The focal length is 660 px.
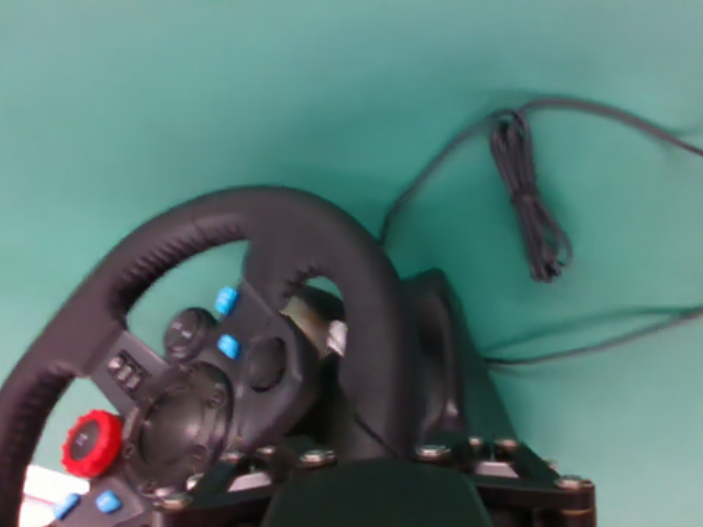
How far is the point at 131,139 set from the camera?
499 mm

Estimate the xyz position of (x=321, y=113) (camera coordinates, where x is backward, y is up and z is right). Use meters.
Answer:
(-0.457, 0.103, -0.020)

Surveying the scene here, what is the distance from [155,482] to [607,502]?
311 millimetres

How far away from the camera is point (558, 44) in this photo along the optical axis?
1.338 ft

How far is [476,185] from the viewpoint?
43.9 centimetres

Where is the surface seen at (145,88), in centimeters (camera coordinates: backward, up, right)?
(-48.8, 12.6, -14.8)

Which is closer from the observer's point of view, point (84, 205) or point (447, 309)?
point (447, 309)

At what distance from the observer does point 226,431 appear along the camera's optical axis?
1.072ft

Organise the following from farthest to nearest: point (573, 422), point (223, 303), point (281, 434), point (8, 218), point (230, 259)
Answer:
point (8, 218) → point (230, 259) → point (573, 422) → point (223, 303) → point (281, 434)

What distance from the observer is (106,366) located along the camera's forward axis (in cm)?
39.1

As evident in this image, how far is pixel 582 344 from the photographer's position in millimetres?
441

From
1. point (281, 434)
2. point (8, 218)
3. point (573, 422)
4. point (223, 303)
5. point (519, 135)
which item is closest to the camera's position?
point (281, 434)

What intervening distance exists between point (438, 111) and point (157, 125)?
206 millimetres

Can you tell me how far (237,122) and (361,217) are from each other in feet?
0.36

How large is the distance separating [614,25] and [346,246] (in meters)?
0.22

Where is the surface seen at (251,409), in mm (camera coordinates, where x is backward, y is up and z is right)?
(-327, -72, -49)

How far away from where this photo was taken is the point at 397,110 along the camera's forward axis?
0.44 m

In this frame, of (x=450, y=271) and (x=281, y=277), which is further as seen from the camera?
(x=450, y=271)

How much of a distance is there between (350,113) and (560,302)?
0.19 metres

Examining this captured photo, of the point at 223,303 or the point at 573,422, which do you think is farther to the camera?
the point at 573,422

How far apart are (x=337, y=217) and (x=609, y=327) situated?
214mm

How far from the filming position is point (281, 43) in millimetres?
454

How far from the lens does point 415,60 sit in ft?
1.42
